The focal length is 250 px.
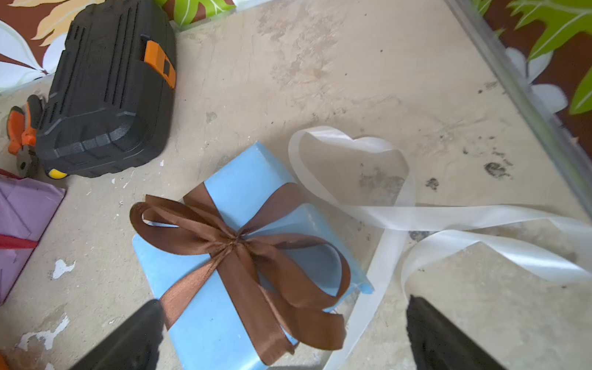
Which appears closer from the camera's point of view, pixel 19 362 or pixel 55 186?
pixel 19 362

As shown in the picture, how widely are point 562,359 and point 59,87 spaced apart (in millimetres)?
567

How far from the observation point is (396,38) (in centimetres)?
32.1

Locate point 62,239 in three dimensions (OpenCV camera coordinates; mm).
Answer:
(-297, 64, 303)

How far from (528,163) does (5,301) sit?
596 mm

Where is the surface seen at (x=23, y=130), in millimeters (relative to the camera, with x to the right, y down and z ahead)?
(-438, -81, 372)

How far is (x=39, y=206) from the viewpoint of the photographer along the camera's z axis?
29.5 cm

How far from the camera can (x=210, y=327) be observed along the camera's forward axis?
0.555 feet

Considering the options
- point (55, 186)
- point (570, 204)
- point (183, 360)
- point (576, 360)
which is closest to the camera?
point (183, 360)

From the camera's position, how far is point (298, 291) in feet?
0.51

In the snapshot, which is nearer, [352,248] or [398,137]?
[352,248]

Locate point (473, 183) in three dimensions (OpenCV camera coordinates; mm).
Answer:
(173, -2, 251)

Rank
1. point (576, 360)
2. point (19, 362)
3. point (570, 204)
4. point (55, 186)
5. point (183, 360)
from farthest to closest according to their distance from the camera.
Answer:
point (55, 186), point (19, 362), point (570, 204), point (576, 360), point (183, 360)

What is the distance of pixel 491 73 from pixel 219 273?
343mm

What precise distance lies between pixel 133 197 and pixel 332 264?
0.27 m

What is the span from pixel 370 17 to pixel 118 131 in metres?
0.35

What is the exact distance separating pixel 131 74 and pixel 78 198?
17.4 centimetres

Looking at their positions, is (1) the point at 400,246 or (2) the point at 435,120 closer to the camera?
(1) the point at 400,246

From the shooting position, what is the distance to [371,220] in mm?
254

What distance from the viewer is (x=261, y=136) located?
1.002 feet

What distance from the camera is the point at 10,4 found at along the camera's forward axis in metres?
0.34

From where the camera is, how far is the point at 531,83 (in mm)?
322

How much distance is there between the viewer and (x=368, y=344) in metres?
0.22
